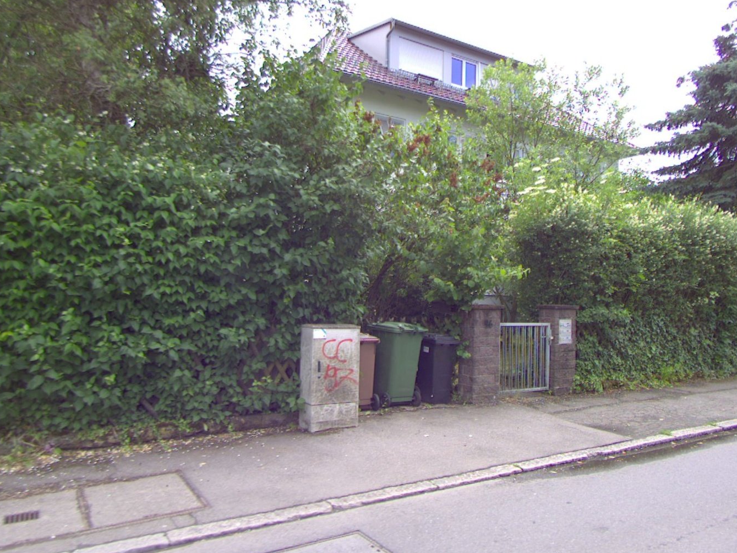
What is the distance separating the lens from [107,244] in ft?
16.1

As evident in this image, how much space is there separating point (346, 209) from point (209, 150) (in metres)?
1.65

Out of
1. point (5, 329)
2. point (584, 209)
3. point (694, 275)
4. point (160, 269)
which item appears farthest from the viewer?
point (694, 275)

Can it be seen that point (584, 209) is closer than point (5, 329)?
No

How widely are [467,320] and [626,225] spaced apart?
358 centimetres

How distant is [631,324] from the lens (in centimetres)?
982

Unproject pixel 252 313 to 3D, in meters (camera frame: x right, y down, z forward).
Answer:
(-1.27, 0.38, 5.82)

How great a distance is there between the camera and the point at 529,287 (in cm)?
948

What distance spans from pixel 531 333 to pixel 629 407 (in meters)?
1.63

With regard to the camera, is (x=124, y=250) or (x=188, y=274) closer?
(x=124, y=250)

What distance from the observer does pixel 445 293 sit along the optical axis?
7.75 m

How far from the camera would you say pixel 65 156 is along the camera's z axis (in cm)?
471

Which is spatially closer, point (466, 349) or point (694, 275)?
point (466, 349)

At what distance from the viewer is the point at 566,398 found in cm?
807

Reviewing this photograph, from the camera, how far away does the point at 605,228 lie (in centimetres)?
898

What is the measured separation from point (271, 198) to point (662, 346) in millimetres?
8113

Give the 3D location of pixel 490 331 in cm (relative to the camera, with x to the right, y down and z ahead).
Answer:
(173, 76, 784)

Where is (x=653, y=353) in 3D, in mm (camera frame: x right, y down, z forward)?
(5234, 1367, 10241)

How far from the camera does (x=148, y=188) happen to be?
17.3 ft

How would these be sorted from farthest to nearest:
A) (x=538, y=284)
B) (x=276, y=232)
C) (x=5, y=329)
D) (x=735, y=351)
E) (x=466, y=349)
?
(x=735, y=351) > (x=538, y=284) > (x=466, y=349) > (x=276, y=232) > (x=5, y=329)

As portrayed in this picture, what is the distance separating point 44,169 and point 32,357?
5.39 feet

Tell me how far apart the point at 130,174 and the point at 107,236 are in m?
0.61

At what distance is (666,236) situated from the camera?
32.4 ft
